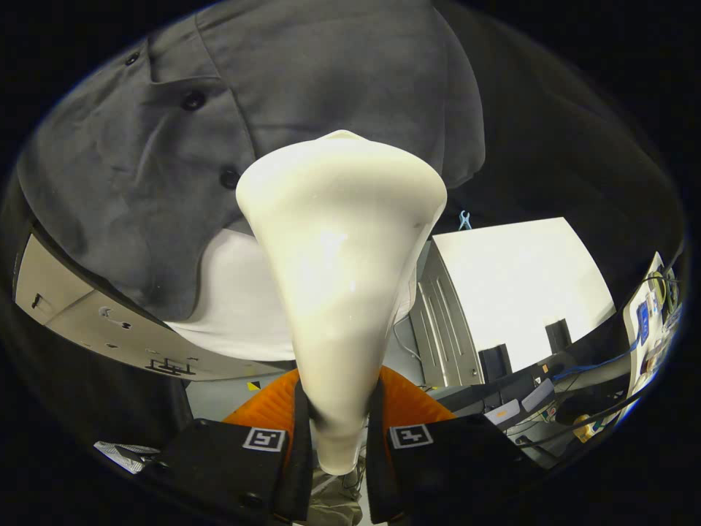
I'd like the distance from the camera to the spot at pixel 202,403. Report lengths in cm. roughly 97 centimetres
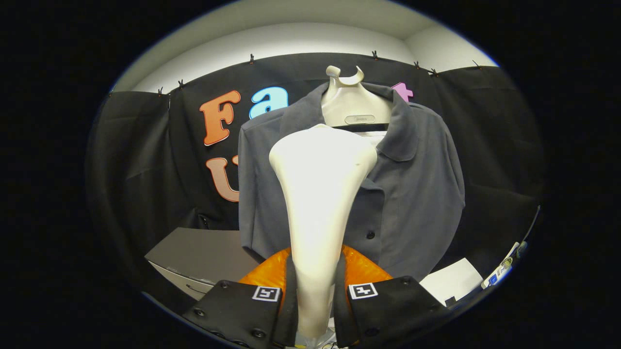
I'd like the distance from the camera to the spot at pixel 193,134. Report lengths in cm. roughly 76 centimetres
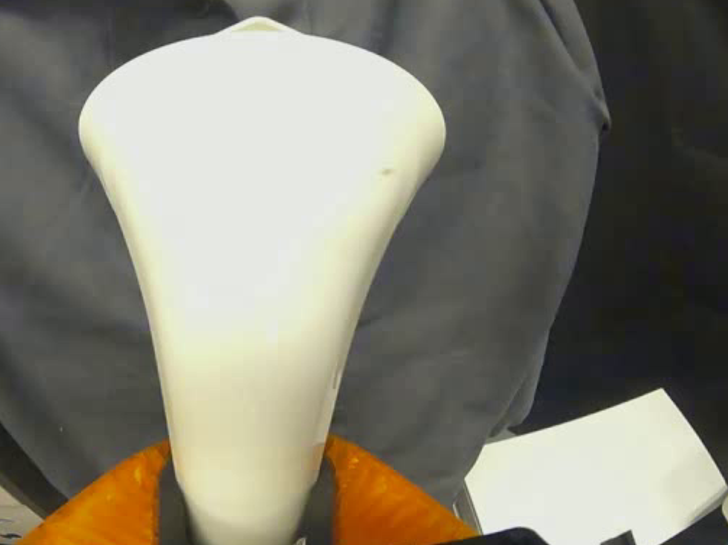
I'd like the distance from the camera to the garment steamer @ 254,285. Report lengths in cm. roughly 9 centimetres
